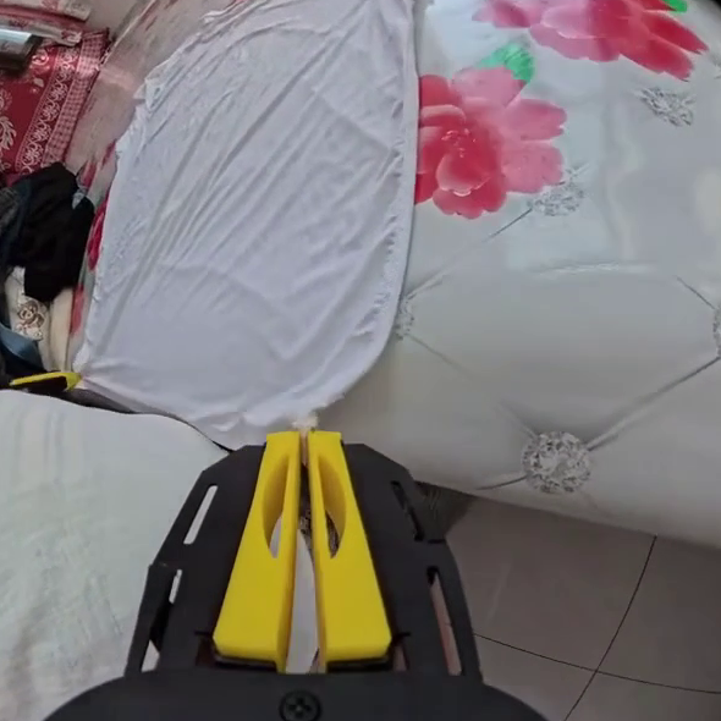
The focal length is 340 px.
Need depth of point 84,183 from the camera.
Estimated at 71.6cm.
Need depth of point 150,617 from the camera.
Estimated at 4.6cm.
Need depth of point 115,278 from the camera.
Estimated at 42.4cm.
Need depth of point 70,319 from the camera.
Estimated at 59.5cm.
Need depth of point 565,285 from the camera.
Estimated at 16.3cm.
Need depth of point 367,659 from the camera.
Estimated at 4.9cm.
